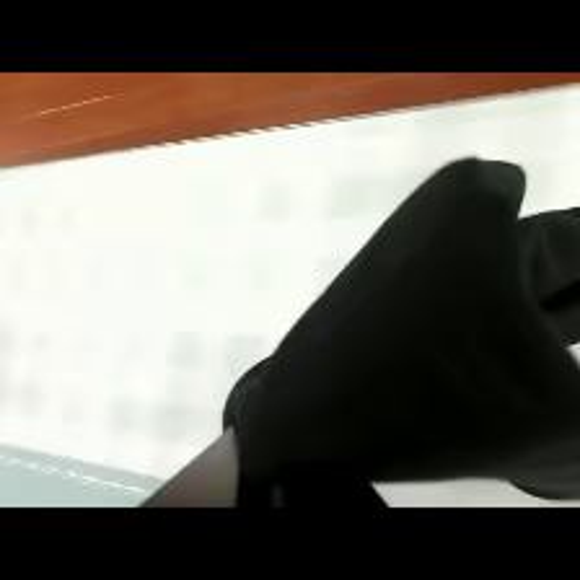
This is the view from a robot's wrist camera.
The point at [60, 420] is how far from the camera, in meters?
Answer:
about 0.75 m
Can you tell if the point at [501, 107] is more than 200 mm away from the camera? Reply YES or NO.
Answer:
YES
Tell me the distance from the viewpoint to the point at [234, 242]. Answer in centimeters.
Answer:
about 64 cm
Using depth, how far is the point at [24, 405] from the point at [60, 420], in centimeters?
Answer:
about 8 cm
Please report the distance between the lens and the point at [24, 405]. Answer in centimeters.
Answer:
about 80 cm
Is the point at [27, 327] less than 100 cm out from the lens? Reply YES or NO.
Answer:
YES
